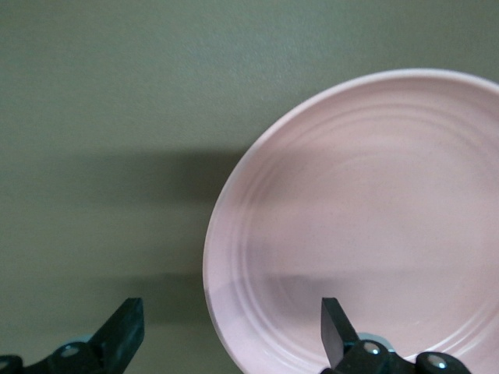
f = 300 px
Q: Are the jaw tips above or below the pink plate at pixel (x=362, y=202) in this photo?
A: below
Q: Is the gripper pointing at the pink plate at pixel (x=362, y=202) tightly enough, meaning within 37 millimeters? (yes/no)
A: no
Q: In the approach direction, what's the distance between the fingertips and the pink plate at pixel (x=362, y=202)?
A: about 0.8 centimeters
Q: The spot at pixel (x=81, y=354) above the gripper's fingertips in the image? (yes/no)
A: no
